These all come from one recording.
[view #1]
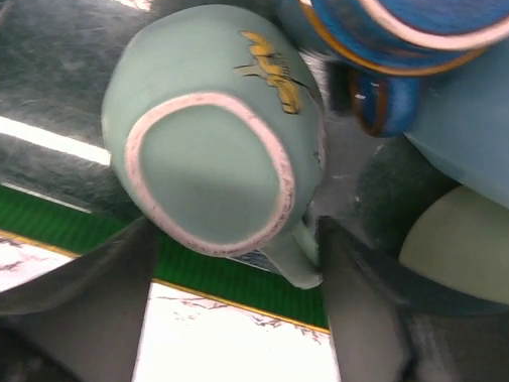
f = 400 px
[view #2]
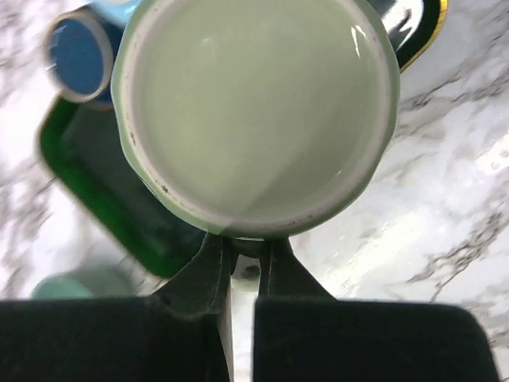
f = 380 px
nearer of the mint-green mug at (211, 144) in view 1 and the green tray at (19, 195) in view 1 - The mint-green mug.
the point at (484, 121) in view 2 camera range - 9 in.
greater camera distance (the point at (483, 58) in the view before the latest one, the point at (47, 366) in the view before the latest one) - The point at (483, 58) in the view before the latest one.
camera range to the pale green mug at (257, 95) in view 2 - 4 in.
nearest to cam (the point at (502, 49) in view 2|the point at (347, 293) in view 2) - The point at (502, 49) in view 2.
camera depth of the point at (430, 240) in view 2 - 11 in.
